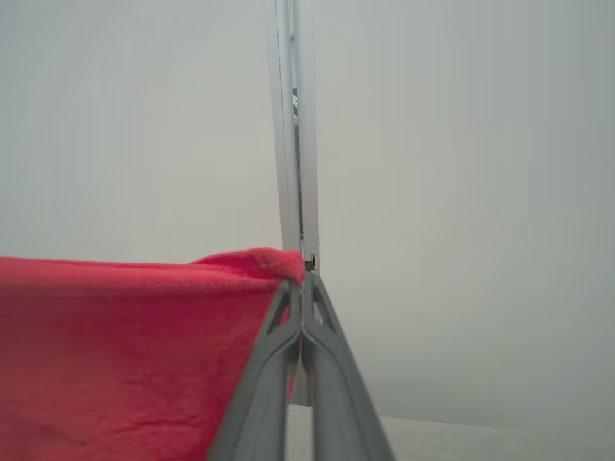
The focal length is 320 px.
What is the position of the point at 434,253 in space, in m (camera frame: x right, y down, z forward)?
(0.222, 0.040, 0.560)

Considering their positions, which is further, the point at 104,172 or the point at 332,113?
the point at 104,172

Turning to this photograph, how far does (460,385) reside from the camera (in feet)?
1.955

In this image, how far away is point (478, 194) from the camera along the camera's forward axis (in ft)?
1.724

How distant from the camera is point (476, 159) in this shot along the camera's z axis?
20.34 inches

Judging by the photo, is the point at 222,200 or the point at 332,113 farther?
the point at 222,200

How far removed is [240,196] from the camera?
0.618 metres

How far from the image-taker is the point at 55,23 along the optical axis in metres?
0.619

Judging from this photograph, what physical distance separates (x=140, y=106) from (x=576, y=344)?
90.5cm

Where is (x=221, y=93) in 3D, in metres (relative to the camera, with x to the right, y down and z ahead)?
(-0.156, -0.247, 0.583)

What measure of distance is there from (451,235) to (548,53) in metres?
0.291

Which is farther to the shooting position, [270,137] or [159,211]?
[159,211]

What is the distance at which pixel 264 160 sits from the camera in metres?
0.595

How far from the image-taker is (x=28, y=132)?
68.7 cm

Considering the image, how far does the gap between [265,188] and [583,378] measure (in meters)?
0.666

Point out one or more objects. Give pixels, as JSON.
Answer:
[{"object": "red cloth", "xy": [79, 345]}]

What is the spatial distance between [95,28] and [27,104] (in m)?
0.242

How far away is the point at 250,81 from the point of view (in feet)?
1.863
